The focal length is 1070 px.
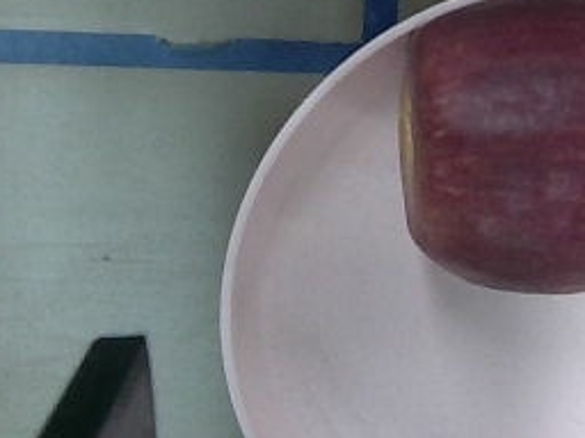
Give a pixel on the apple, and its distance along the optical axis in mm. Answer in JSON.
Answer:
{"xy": [547, 144], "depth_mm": 228}

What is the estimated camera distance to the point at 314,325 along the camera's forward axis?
32.0 centimetres

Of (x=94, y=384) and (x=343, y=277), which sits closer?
(x=94, y=384)

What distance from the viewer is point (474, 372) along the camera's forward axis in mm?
327

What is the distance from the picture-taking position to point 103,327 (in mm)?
332

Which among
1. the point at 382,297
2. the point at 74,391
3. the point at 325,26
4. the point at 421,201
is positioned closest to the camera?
the point at 74,391

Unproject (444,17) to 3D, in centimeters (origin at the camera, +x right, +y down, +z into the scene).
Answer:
(3.7, -4.9, 25.6)

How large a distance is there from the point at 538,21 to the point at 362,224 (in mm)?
92

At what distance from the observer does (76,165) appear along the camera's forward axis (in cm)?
31.6

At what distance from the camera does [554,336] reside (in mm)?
324

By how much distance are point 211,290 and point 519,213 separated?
12.2cm

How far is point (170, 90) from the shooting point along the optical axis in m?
0.31

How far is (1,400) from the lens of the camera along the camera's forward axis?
13.44 inches

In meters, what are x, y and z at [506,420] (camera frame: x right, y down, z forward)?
(0.066, 0.062, 0.332)

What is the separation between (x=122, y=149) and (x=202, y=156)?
2.3 cm

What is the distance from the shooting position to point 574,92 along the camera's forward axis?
22.8 cm

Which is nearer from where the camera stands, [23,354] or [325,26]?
[325,26]

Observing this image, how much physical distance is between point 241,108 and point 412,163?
0.251 ft
